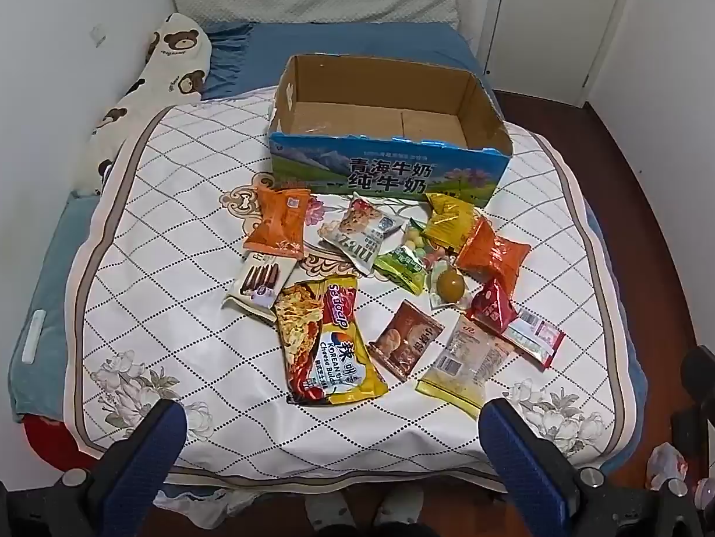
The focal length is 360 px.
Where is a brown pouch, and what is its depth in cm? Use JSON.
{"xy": [403, 339], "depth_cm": 37.8}
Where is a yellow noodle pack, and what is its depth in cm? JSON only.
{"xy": [325, 350], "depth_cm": 36.2}
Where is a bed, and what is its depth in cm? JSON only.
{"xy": [363, 46], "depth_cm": 124.3}
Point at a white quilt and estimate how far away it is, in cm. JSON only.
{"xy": [142, 263], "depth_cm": 41.3}
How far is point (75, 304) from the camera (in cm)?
38.9
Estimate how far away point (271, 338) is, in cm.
37.8
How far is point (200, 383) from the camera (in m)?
0.358
